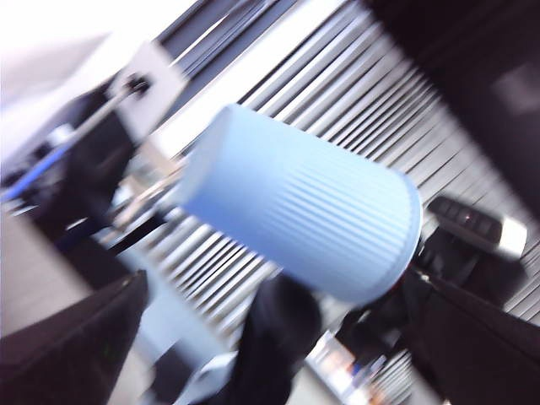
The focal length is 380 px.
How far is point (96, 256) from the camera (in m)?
1.551
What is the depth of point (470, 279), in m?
0.323
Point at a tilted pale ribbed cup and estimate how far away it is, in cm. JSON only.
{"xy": [295, 203], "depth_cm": 18.3}
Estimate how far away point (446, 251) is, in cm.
33.1
